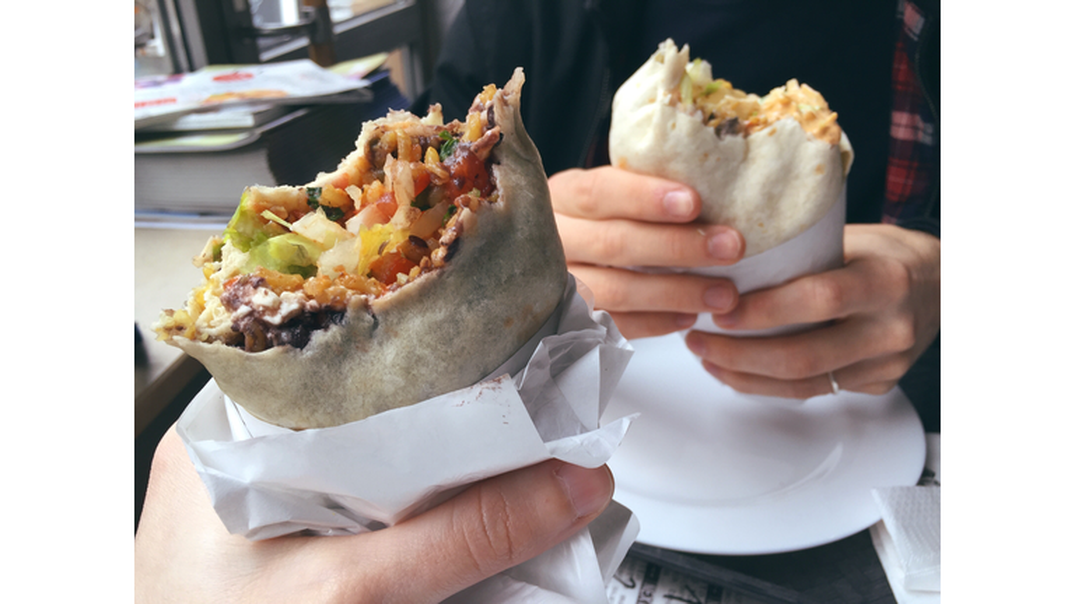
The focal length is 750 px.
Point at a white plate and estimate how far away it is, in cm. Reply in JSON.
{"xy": [753, 457], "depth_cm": 35.9}
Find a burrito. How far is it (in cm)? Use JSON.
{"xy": [381, 270], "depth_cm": 19.6}
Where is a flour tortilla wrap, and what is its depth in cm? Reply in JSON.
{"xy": [420, 309], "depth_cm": 18.8}
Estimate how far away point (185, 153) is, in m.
0.460
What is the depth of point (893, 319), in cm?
40.2
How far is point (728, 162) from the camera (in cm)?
32.9
